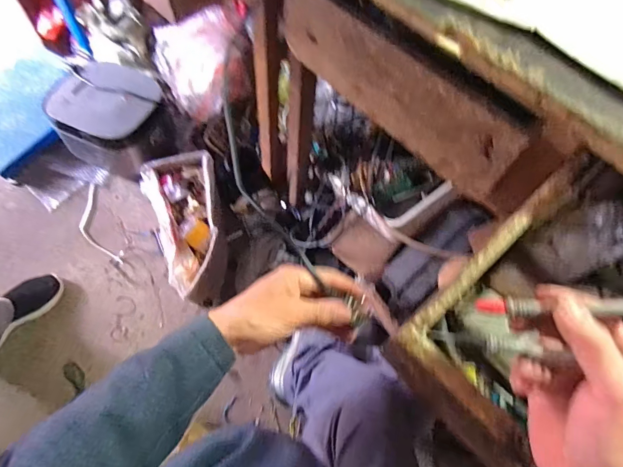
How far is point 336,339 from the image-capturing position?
0.79 metres

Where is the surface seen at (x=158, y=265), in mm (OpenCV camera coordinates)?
(-435, 90, 1102)

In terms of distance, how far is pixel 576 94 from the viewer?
35.9 cm

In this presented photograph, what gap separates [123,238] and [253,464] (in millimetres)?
874

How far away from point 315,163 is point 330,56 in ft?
1.47

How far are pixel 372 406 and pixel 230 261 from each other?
0.72 meters

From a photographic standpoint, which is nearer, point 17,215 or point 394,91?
point 394,91

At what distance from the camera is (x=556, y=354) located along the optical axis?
28.9cm

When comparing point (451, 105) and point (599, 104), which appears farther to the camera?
point (451, 105)

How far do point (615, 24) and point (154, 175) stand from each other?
97.2cm

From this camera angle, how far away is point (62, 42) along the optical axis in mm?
1398

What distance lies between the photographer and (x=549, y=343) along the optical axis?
0.29m

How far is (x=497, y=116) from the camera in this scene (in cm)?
44.3

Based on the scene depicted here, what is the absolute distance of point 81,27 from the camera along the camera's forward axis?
50.46 inches

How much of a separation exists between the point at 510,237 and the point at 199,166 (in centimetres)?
87.0

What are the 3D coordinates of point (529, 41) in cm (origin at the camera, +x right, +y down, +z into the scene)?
(20.8, -18.5, 38.3)

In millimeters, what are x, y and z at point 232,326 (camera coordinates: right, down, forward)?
(-75, 87, 369)

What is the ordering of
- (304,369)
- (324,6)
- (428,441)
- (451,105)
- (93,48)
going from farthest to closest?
(93,48)
(428,441)
(304,369)
(324,6)
(451,105)

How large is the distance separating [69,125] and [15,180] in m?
0.27

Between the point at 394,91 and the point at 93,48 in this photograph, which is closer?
the point at 394,91

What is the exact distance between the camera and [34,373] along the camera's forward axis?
3.206 feet

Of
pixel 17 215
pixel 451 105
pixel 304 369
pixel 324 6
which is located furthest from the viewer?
pixel 17 215

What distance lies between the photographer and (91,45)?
1317 millimetres
